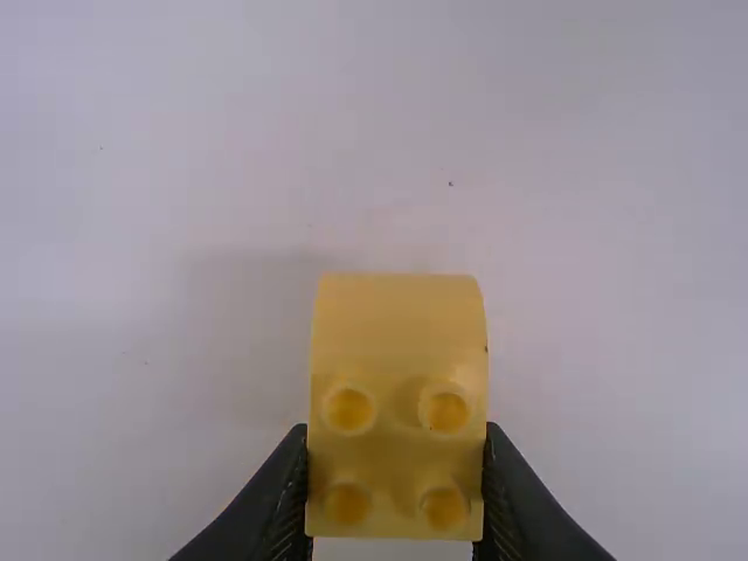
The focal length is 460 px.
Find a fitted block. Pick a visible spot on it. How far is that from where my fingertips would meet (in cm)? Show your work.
Where the fingertips would meet: pixel (386, 450), depth ≈ 9.5 cm
Fitted block: pixel (399, 361), depth ≈ 8.0 cm
Forward = object depth − fingertip depth = 8.0 − 9.5 = -1.5 cm
Right of the fingertips ≈ 0.2 cm
Down from the fingertips ≈ -2.1 cm
Distance = √(forward² + right² + down²) = √((-1.5)² + 0.2² + (-2.1)²) = 2.6 cm
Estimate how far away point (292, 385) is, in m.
0.128
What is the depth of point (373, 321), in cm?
8.3
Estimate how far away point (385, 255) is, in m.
0.129
